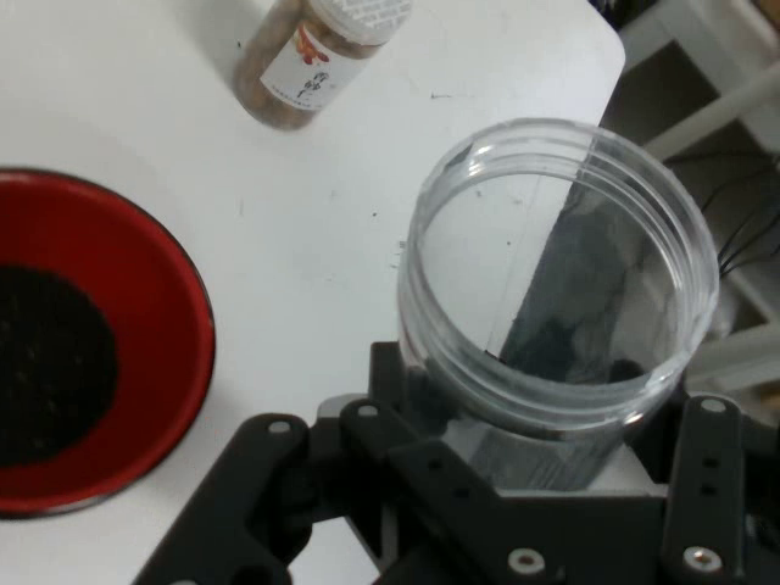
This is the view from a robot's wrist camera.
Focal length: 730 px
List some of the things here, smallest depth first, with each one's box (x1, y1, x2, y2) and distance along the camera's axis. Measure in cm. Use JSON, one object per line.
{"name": "red bowl", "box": [0, 169, 214, 516], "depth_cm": 37.2}
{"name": "spice jar", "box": [235, 0, 411, 129], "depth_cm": 42.6}

